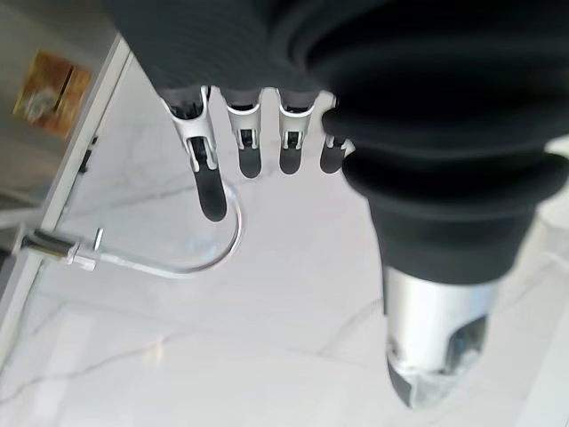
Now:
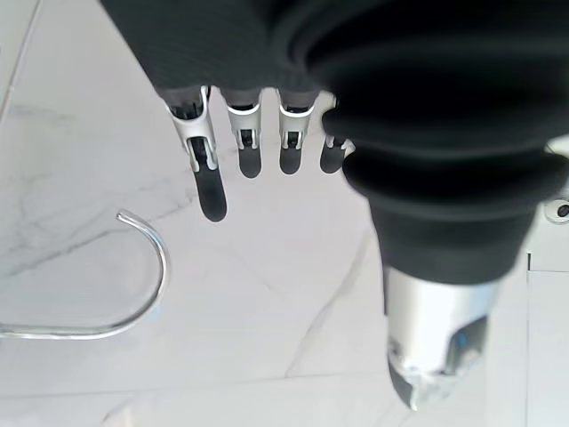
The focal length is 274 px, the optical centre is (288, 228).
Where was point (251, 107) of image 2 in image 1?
on the gripper
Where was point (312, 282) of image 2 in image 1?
[366, 275]
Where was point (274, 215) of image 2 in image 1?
[345, 201]
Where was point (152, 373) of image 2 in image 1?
[208, 318]
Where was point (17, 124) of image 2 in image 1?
[137, 71]
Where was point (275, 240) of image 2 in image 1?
[340, 226]
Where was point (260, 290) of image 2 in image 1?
[314, 270]
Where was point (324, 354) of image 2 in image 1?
[359, 345]
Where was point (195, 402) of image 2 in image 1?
[237, 353]
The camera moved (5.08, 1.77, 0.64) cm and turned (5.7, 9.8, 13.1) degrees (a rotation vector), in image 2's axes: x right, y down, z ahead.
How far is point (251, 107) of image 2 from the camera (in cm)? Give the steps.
Match in image 1: it moves with the camera, so can't triangulate
Estimated depth ~ 12.5 cm
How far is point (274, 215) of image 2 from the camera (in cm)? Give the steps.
Match in image 1: (345, 201)
Lens distortion: small
Corrected for the turn = (345, 201) rotated by (-5.7, -9.8, -13.1) degrees = (293, 222)
Parallax in x = 293 - 274 = 19 px
Pixels from centre = 293 - 288 = 5 px
Depth = (focal length * move right - pixels from centre * move ahead) / parallax = (274 * 5.08 - 5 * 0.64) / 19 = (1391.92 - 3.2) / 19 = 1388.72 / 19 = 73.1 cm
